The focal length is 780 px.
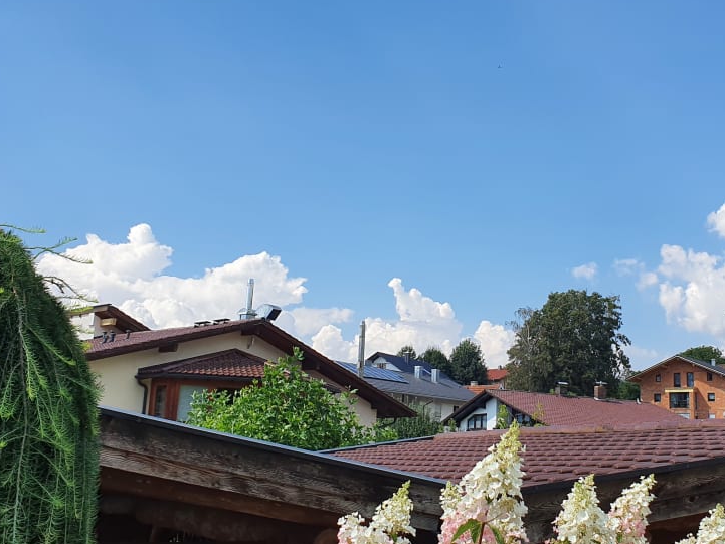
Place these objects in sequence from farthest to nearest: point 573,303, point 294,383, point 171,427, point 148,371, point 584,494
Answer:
point 573,303 > point 148,371 > point 294,383 > point 171,427 > point 584,494

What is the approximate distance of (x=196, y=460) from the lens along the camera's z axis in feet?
10.6

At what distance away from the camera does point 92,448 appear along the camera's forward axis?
2.23 meters

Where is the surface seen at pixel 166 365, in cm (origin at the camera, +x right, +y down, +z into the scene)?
(-493, 240, 2082)

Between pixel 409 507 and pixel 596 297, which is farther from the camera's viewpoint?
pixel 596 297

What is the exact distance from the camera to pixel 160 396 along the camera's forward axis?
20842 millimetres

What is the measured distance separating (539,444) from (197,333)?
54.8ft

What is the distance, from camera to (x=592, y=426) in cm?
641

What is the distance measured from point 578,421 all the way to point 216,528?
111 feet

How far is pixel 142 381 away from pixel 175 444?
18407 mm

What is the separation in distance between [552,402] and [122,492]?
39384 mm

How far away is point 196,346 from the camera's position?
22.1 meters

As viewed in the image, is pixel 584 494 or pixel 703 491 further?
pixel 703 491

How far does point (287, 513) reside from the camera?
3542 mm

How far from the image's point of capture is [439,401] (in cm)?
4540

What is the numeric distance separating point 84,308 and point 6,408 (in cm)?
39

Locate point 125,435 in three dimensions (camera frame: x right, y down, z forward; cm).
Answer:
(-88, 62, 309)

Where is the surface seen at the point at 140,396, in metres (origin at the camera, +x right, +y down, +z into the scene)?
(-5.59, 3.20, 20.88)

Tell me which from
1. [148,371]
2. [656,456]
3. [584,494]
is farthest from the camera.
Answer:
[148,371]

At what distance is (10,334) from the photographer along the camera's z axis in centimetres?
212

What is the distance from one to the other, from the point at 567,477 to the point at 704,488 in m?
0.67

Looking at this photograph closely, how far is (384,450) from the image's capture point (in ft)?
26.2

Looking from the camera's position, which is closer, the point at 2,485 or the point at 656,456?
the point at 2,485
